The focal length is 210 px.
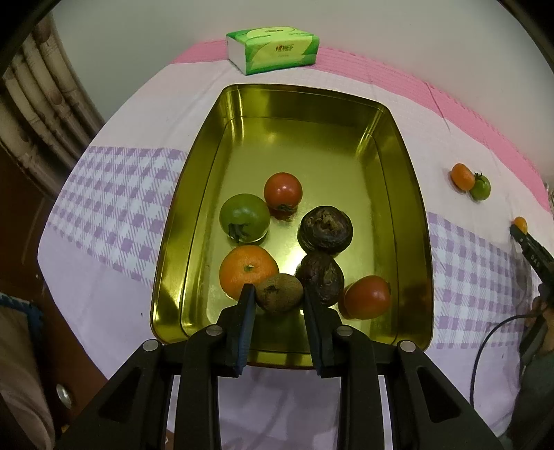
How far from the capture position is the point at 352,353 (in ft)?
0.203

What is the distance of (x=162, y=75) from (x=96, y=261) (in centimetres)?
35.3

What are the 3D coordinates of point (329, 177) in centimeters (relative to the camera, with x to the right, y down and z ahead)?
(4.8, -5.3, 18.8)

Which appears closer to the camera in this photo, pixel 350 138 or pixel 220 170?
pixel 220 170

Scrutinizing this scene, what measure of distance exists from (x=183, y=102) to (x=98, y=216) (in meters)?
0.186

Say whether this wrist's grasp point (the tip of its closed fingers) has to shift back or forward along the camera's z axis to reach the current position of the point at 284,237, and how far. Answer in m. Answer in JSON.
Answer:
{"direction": "forward", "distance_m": 0.035}

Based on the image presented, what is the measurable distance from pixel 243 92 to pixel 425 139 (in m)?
0.248

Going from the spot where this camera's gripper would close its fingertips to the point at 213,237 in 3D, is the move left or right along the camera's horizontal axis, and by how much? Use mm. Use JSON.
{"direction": "left", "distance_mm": 50}

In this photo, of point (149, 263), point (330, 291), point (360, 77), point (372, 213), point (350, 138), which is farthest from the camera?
point (360, 77)

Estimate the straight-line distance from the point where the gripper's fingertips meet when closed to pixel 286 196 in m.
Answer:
0.067

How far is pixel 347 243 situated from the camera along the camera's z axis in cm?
14.5

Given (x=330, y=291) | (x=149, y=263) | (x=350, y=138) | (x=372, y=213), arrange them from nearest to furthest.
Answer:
(x=330, y=291), (x=149, y=263), (x=372, y=213), (x=350, y=138)

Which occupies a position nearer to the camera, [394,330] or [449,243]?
[394,330]

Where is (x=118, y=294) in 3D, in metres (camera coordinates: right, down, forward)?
(-0.139, 0.052, 0.142)

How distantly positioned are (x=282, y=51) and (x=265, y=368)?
1.290 ft

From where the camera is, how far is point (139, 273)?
151 mm

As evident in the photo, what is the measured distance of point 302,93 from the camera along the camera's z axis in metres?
0.181

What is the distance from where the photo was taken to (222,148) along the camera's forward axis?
0.194 meters

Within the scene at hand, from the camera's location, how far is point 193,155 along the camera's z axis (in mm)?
141

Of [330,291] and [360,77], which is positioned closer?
[330,291]

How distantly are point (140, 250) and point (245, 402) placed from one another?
150mm

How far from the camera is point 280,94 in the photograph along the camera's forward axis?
0.602 ft

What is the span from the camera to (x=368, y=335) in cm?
14.0

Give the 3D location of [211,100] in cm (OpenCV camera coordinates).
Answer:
(-8.7, -17.8, 23.3)

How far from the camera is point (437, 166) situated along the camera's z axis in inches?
8.21

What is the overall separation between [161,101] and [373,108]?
288mm

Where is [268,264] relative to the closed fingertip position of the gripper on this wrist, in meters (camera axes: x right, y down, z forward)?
(-0.006, -0.016, 0.000)
